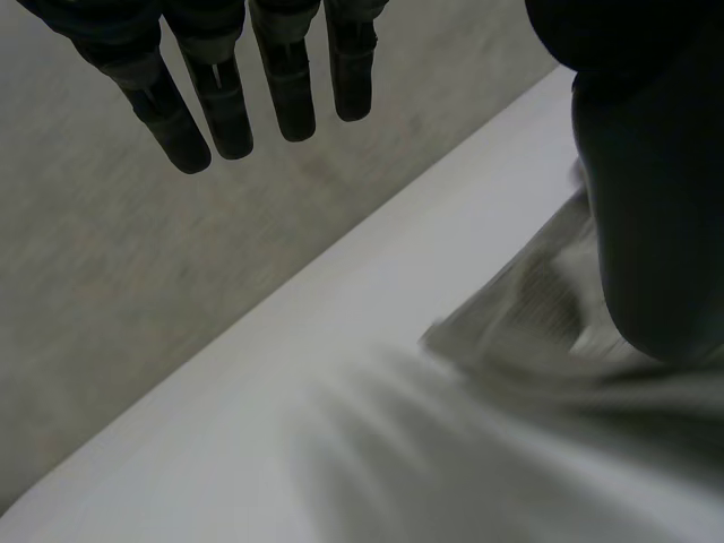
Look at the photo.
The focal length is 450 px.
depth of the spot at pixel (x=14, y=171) 50.9 cm.
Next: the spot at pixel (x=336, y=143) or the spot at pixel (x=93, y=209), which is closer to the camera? The spot at pixel (x=93, y=209).
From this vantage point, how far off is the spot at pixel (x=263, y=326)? 54.1 cm.
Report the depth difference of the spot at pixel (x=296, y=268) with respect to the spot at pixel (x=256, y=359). 19.9 cm.
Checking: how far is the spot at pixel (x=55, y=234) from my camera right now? 53.2 cm.
